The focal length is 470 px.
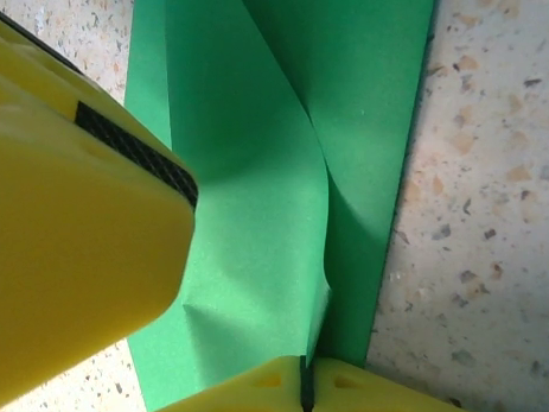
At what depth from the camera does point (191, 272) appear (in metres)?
0.114

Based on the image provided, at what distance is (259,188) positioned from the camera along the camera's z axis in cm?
9.8

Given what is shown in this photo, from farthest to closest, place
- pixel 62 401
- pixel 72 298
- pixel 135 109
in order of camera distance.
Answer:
pixel 62 401 > pixel 135 109 > pixel 72 298

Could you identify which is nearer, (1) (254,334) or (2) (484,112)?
(2) (484,112)

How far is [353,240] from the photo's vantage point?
85 mm

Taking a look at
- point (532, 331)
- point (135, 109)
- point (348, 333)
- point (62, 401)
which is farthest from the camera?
point (62, 401)

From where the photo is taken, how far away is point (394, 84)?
78 mm

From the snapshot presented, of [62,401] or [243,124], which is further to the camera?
[62,401]

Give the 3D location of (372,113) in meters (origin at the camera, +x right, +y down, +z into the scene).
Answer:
(0.017, -0.016, 0.081)

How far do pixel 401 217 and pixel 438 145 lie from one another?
0.014 metres

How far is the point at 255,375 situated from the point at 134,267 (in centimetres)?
4.0

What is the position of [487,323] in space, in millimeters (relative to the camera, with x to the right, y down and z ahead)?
(33, 18, 70)

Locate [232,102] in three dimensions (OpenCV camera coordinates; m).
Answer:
(-0.009, -0.022, 0.099)

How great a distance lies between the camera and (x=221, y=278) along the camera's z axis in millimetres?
107

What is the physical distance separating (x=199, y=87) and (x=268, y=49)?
20 millimetres

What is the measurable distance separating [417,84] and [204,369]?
0.272 feet

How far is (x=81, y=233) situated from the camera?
0.042m

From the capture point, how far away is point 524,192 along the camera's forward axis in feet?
0.216

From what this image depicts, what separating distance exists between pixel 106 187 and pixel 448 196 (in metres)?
0.053

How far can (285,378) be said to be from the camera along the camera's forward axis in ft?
0.259

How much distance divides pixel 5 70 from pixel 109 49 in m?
0.084

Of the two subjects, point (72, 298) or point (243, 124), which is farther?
point (243, 124)

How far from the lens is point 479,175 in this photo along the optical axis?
2.76 inches
